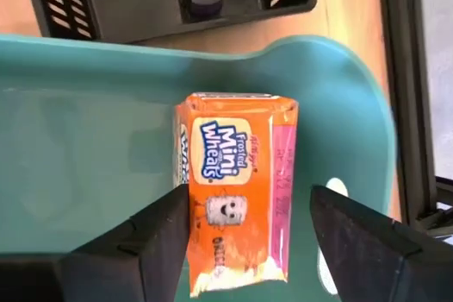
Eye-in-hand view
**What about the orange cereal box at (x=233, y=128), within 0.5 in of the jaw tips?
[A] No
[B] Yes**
A

